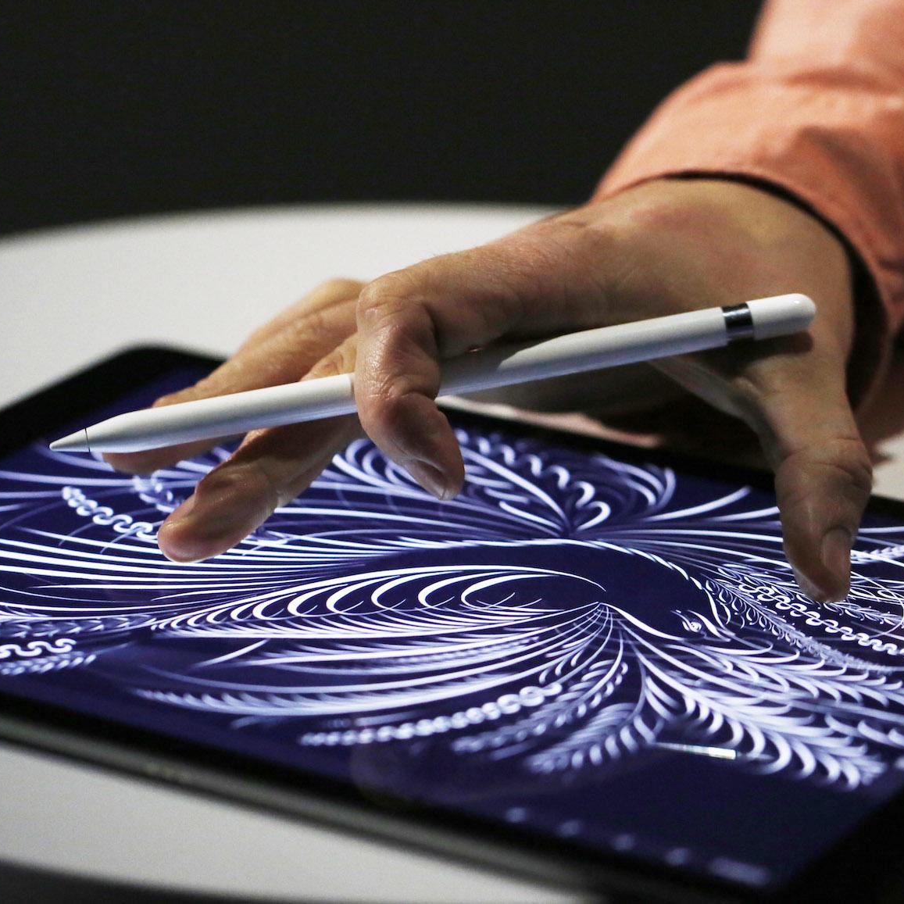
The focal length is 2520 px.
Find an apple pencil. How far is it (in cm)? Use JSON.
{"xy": [454, 376], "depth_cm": 55.3}
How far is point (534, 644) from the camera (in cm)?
50.3
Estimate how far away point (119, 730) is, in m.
0.47
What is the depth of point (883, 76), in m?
0.69
